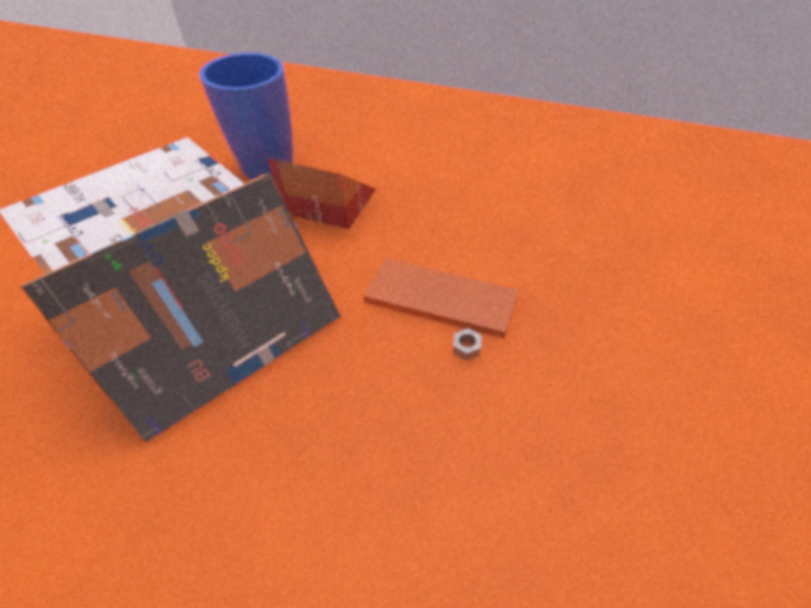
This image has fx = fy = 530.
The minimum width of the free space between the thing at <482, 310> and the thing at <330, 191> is 3.8 centimetres.
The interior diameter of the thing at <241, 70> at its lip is 4.1 centimetres.
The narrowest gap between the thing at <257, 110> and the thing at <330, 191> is 1.5 centimetres.
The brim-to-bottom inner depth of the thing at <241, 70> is 6.1 centimetres.
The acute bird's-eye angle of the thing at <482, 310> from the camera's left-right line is 20 deg.
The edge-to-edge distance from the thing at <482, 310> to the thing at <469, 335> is 0.5 centimetres.
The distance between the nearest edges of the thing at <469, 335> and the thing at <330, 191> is 10.3 centimetres.
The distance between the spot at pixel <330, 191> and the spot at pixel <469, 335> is 11.6 centimetres.
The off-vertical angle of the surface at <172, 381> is 30 deg.
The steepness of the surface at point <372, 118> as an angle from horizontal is 0 deg.
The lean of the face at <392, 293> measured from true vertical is 90 deg.
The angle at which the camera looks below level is 48 deg.
